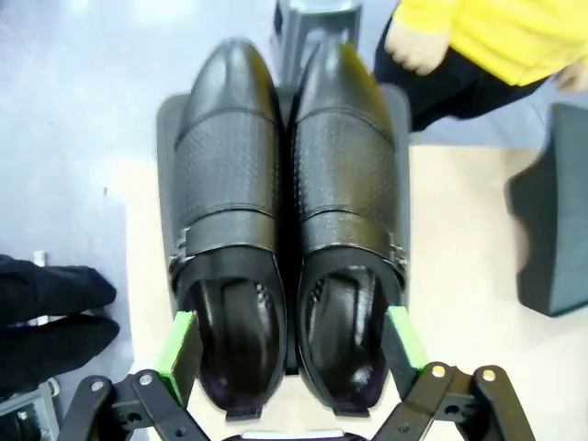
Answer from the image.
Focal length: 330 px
the black stand seen at (168, 123) camera depth	25.4 cm
camera range to the point at (432, 303)	36.0 cm
the point at (62, 149) to the black stand seen at (168, 123) dist	142.5 cm
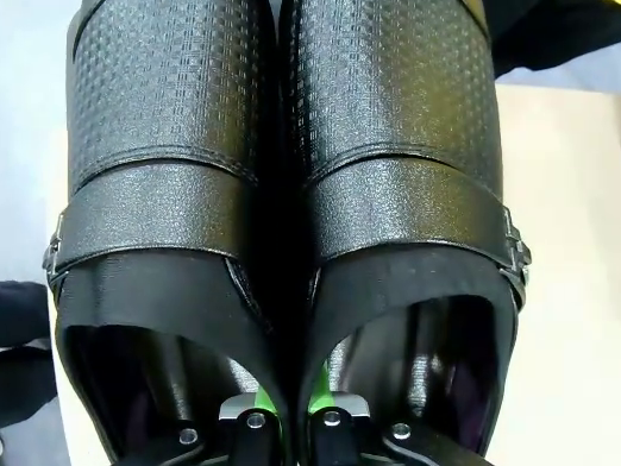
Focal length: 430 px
the shoes seen at (287, 138) camera depth	13.3 cm
camera range to the point at (420, 140)	11.2 cm
the shoes seen at (287, 138) to the point at (420, 140) dist	4.3 cm
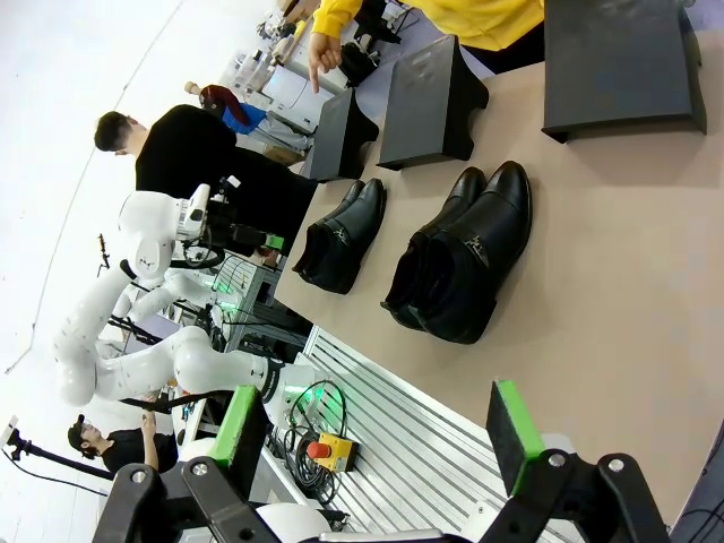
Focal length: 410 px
the point at (389, 321) camera depth	71.8 cm
camera range to the point at (496, 188)	54.0 cm
the ribbed metal plate seen at (429, 451) to the red button seen at (326, 449) dist	25.5 cm
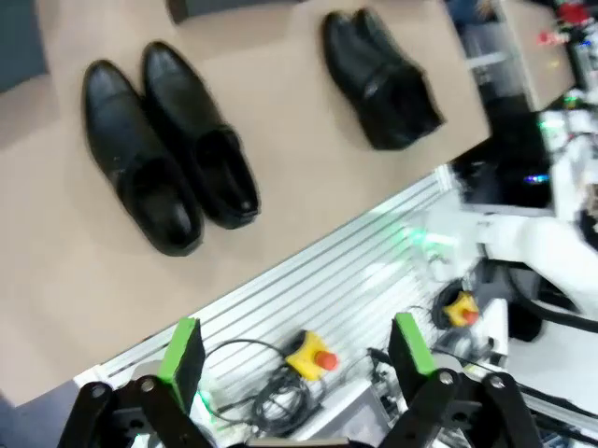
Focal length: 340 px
the point at (277, 204) camera depth	50.8 cm
camera range to the table seen at (56, 281)	35.8 cm
the table seen at (56, 281) to the point at (82, 352) dist	10.4 cm
